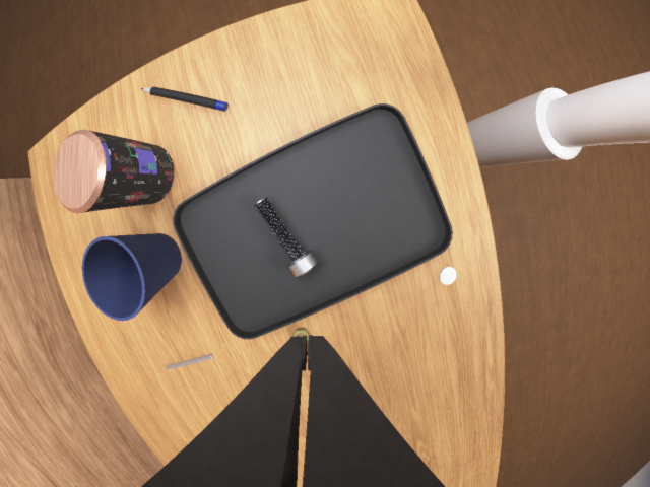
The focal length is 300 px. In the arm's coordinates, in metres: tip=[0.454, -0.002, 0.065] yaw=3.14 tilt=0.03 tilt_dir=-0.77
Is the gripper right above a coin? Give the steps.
Coin: at (447, 275)
Going straight down, the gripper lands at: (316, 264)
Gap right in the image ≈ 0.141 m
Gap up in the image ≈ -0.025 m
Image right, in the arm's axes = (cos(yaw), sin(yaw)) = (cos(3.14), sin(3.14)) = (-1.000, 0.002)
Image up, in the arm's axes = (-sin(yaw), cos(yaw)) = (-0.002, -1.000)
Move = gap right × image right + gap up × image up = 0.141 × (-1.000, 0.002) + (-0.025) × (-0.002, -1.000) = (-0.141, 0.025) m
Goal = tip + move = (0.454, -0.002) + (-0.141, 0.025) = (0.313, 0.023) m
Length of the move = √((-0.141)² + 0.025²) = 0.143 m
Lined up (within 0.02 m)? 0.143 ≥ 0.02, so no
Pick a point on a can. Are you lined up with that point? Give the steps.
Can: at (110, 172)
Going straight down, the gripper lands at: (316, 264)
Gap right in the image ≈ -0.148 m
Gap up in the image ≈ 0.093 m
Image right, in the arm's axes = (cos(yaw), sin(yaw)) = (cos(3.14), sin(3.14)) = (-1.000, 0.002)
Image up, in the arm's axes = (-sin(yaw), cos(yaw)) = (-0.002, -1.000)
Move = gap right × image right + gap up × image up = -0.148 × (-1.000, 0.002) + 0.093 × (-0.002, -1.000) = (0.148, -0.093) m
Goal = tip + move = (0.454, -0.002) + (0.148, -0.093) = (0.602, -0.095) m
Length of the move = √(0.148² + (-0.093)²) = 0.175 m
Lined up (within 0.02 m)? 0.175 ≥ 0.02, so no
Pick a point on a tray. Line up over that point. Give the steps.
Tray: at (329, 207)
Going straight down, the gripper lands at: (316, 264)
Gap right in the image ≈ 0.015 m
Gap up in the image ≈ 0.051 m
Image right, in the arm's axes = (cos(yaw), sin(yaw)) = (cos(3.14), sin(3.14)) = (-1.000, 0.002)
Image up, in the arm's axes = (-sin(yaw), cos(yaw)) = (-0.002, -1.000)
Move = gap right × image right + gap up × image up = 0.015 × (-1.000, 0.002) + 0.051 × (-0.002, -1.000) = (-0.015, -0.051) m
Goal = tip + move = (0.454, -0.002) + (-0.015, -0.051) = (0.439, -0.053) m
Length of the move = √((-0.015)² + (-0.051)²) = 0.053 m
Lined up to begin with (within 0.02 m)? 0.053 ≥ 0.02, so no
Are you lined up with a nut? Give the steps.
Nut: at (302, 330)
Going straight down, the gripper lands at: (316, 264)
Gap right in the image ≈ -0.018 m
Gap up in the image ≈ -0.077 m
Image right, in the arm's axes = (cos(yaw), sin(yaw)) = (cos(3.14), sin(3.14)) = (-1.000, 0.002)
Image up, in the arm's axes = (-sin(yaw), cos(yaw)) = (-0.002, -1.000)
Move = gap right × image right + gap up × image up = -0.018 × (-1.000, 0.002) + (-0.077) × (-0.002, -1.000) = (0.018, 0.077) m
Goal = tip + move = (0.454, -0.002) + (0.018, 0.077) = (0.472, 0.075) m
Length of the move = √(0.018² + 0.077²) = 0.079 m
Lined up (within 0.02 m)? 0.079 ≥ 0.02, so no
